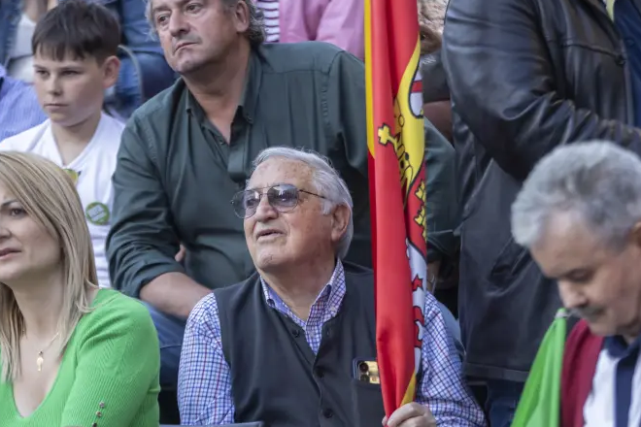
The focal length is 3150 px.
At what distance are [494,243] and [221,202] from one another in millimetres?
1932

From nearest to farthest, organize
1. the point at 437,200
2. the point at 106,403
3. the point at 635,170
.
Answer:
the point at 635,170
the point at 106,403
the point at 437,200

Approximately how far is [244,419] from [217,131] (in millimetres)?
1731

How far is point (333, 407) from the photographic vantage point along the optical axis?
8690mm

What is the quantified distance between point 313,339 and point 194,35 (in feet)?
6.04

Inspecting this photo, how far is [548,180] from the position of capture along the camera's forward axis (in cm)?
641

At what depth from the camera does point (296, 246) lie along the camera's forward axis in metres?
8.89

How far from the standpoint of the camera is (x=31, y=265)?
27.2ft

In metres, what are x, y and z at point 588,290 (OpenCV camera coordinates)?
(0.54, 0.16, 6.38)

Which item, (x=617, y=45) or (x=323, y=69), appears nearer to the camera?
(x=617, y=45)

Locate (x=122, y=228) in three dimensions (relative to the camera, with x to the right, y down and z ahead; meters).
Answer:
(-0.65, 0.05, 10.38)

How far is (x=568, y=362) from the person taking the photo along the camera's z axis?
705cm

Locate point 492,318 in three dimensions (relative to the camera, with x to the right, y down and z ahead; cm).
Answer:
(46, 28, 843)

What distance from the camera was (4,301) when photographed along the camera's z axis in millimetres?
8576

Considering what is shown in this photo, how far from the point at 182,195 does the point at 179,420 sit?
2.48 ft

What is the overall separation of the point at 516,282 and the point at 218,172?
85.0 inches

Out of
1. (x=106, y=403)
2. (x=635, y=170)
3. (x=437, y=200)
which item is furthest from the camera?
(x=437, y=200)

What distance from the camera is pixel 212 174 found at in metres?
10.3

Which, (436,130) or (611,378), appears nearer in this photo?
(611,378)

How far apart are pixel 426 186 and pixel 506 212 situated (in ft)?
6.02

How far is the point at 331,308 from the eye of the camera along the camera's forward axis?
29.2 feet

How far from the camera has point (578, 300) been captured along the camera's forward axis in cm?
641

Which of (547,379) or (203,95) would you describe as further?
(203,95)
